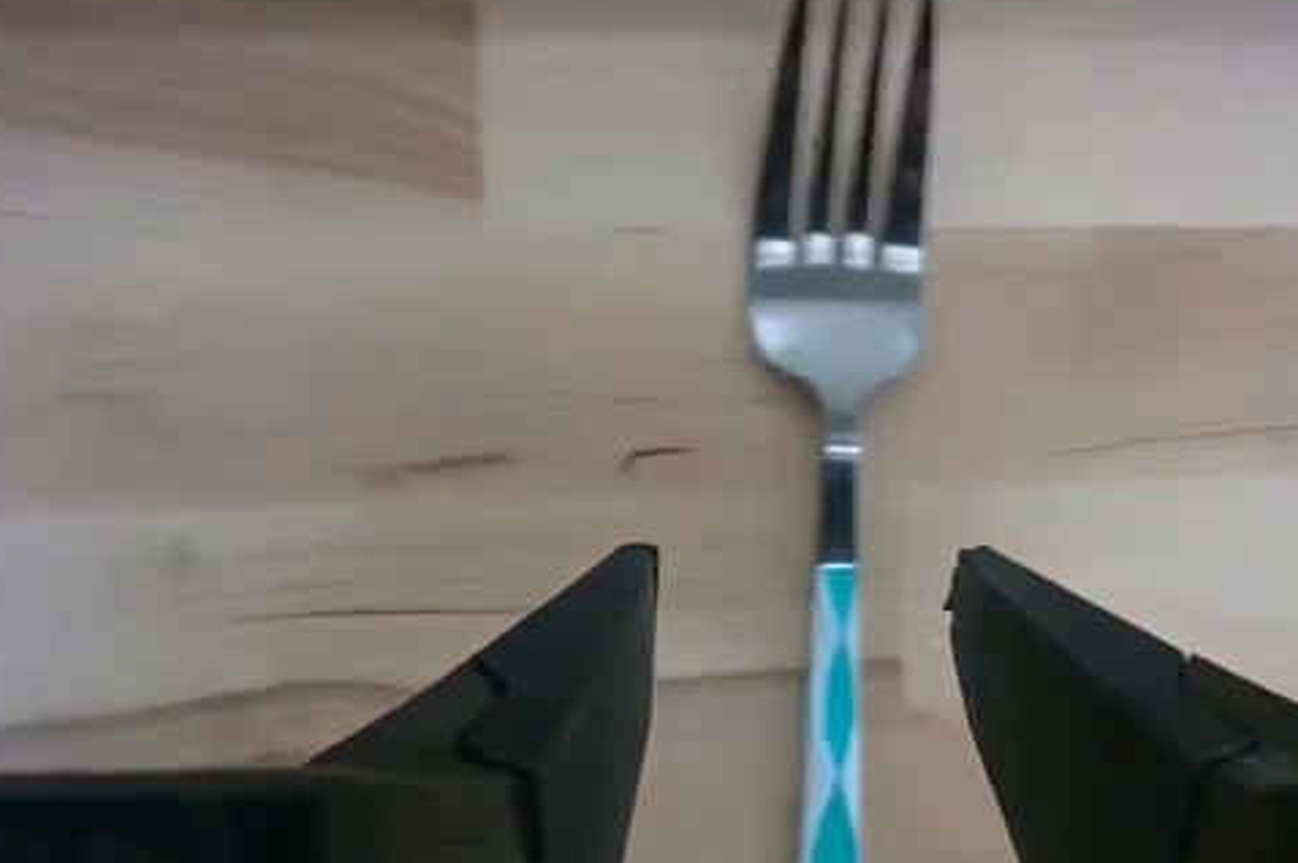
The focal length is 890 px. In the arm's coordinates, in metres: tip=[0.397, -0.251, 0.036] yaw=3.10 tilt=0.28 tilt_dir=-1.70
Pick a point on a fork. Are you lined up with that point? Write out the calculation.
Fork: pixel (832, 367)
Where the gripper would land: (794, 530)
Gap right in the image ≈ 0.006 m
Gap up in the image ≈ 0.028 m
Image right, in the arm's axes = (cos(yaw), sin(yaw)) = (cos(3.10), sin(3.10)) = (-0.999, 0.042)
Image up, in the arm's axes = (-sin(yaw), cos(yaw)) = (-0.042, -0.999)
Move = gap right × image right + gap up × image up = 0.006 × (-0.999, 0.042) + 0.028 × (-0.042, -0.999) = (-0.007, -0.028) m
New position = tip + move = (0.397, -0.251) + (-0.007, -0.028) = (0.390, -0.279) m
Length of the move = √((-0.007)² + (-0.028)²) = 0.029 m
Lined up (within 0.02 m)? 0.029 ≥ 0.02, so no
